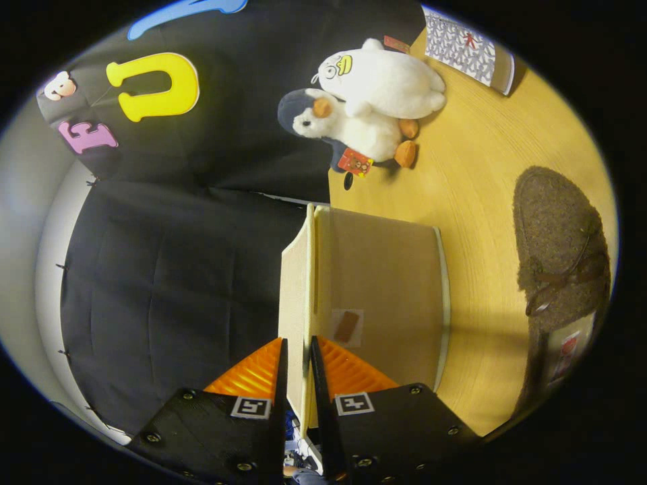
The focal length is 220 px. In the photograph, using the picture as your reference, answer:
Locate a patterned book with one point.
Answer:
(466, 50)

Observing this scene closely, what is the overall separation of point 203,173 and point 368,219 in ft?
2.837

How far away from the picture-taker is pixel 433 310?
0.218 metres

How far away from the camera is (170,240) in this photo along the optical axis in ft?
2.689

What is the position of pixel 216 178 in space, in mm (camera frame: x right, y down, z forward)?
(-457, -330, 848)

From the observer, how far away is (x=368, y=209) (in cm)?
47.7

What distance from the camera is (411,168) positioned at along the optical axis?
33.6cm

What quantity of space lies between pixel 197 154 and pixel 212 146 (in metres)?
0.089

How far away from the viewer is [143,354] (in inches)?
24.08

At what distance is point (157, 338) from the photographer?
665 millimetres

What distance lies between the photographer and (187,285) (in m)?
0.790

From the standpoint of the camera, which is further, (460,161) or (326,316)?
(460,161)

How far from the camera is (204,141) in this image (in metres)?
0.602

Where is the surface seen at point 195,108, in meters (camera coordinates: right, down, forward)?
(-0.344, -0.447, 0.436)

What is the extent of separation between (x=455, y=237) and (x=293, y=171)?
71.5cm

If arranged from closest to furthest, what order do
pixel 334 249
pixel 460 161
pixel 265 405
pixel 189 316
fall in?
pixel 265 405 → pixel 334 249 → pixel 460 161 → pixel 189 316

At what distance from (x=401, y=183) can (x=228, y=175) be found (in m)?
0.738

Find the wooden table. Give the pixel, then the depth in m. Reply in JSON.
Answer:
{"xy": [479, 182], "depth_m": 0.206}

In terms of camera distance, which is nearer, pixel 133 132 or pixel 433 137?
pixel 433 137
